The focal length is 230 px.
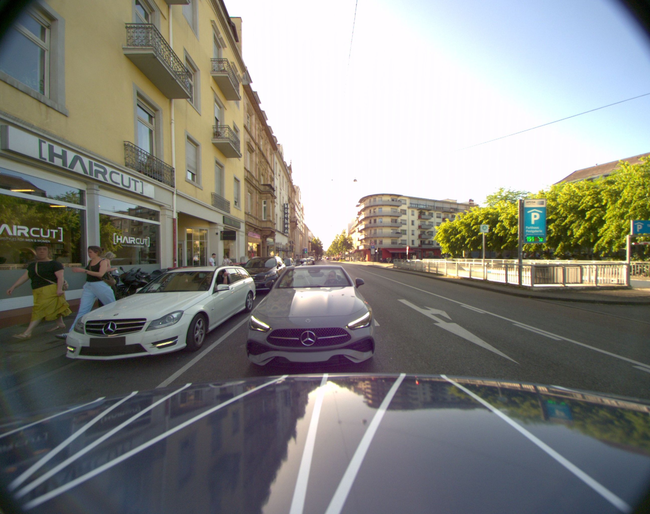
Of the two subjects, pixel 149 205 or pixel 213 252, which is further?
pixel 213 252

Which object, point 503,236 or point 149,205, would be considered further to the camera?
point 503,236

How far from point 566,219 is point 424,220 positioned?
4939cm

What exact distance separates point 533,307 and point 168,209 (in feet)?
47.3

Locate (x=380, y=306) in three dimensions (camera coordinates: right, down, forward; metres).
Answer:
(1.81, 1.56, 7.59)

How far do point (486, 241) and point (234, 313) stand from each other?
30965 millimetres

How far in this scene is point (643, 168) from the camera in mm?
14226

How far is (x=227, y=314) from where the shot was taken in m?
5.23

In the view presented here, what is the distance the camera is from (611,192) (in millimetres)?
15470

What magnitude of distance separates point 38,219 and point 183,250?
5.40 meters

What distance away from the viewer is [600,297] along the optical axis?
27.6 feet

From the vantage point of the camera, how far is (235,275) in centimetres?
653

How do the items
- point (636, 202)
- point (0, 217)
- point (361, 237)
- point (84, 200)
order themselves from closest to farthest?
point (84, 200)
point (0, 217)
point (636, 202)
point (361, 237)

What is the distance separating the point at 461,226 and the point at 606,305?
25867 mm

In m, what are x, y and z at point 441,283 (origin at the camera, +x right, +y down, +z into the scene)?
(7.14, 1.49, 14.14)

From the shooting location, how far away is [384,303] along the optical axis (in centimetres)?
808

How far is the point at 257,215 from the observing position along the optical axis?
2251 centimetres

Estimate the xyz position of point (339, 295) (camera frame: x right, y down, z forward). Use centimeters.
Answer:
(24, 66, 419)

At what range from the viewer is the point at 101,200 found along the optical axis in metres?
7.10

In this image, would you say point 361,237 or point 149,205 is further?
point 361,237

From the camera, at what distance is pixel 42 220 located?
9622mm

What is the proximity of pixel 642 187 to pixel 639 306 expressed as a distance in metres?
14.2

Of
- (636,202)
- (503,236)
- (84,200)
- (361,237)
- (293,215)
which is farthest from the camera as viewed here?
(361,237)
